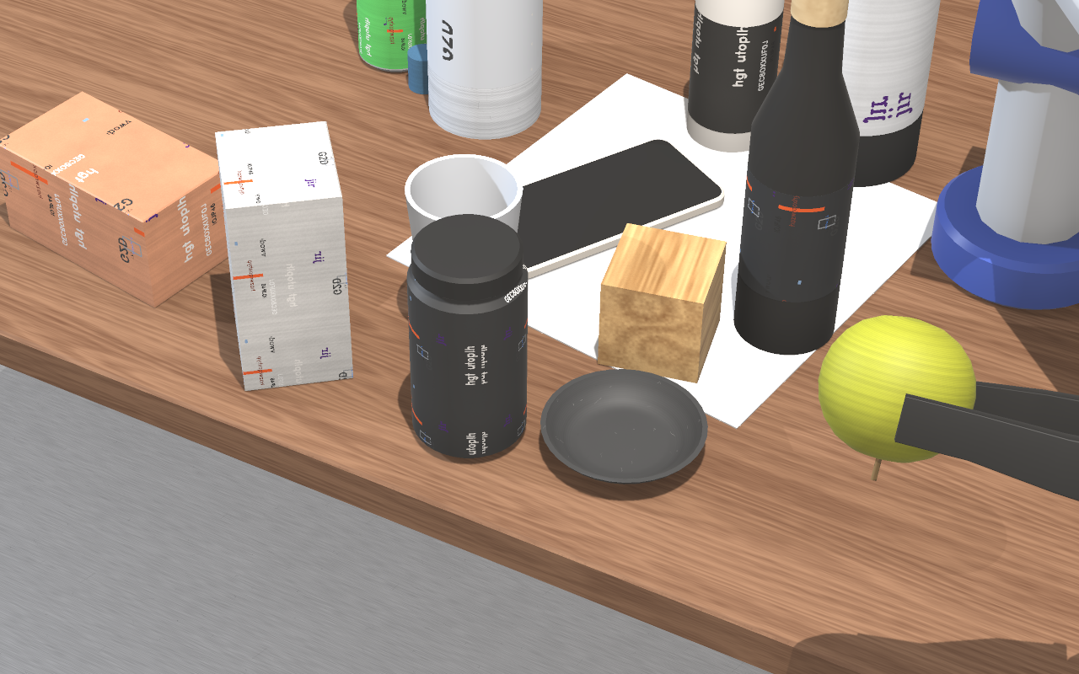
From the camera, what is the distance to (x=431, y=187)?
1.211 metres

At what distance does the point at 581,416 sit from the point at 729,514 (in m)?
0.106

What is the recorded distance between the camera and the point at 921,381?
2.777 ft

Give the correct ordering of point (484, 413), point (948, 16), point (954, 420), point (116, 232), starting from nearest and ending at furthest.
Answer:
point (954, 420) < point (484, 413) < point (116, 232) < point (948, 16)

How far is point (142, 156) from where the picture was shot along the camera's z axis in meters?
1.268

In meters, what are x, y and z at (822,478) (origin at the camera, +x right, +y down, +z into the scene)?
(0.155, 0.078, 1.156)

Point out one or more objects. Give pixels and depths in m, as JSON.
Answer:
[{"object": "bowl", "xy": [624, 426], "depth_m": 1.180}, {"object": "box", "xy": [286, 254], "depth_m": 1.148}]

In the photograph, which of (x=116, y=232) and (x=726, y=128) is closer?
(x=116, y=232)

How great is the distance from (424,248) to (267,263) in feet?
0.331

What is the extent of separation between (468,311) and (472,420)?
0.076 m

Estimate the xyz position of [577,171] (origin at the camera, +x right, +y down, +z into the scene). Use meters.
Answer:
(0.025, -0.106, 1.357)

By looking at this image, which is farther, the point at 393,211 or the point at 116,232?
the point at 393,211

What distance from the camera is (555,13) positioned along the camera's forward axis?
1520 millimetres

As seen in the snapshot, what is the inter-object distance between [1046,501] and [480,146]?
45.4cm

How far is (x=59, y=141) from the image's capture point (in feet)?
4.193

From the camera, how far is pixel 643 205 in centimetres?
132.9

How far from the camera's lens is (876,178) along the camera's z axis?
135.8 centimetres

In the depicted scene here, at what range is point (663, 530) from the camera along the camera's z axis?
1.125 metres
